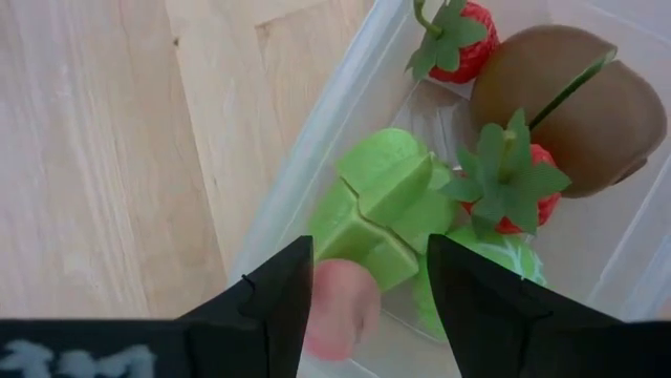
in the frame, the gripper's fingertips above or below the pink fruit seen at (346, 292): above
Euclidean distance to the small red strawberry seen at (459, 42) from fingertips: 0.088 m
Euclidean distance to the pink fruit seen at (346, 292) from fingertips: 0.017 m
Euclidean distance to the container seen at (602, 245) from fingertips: 0.116 m
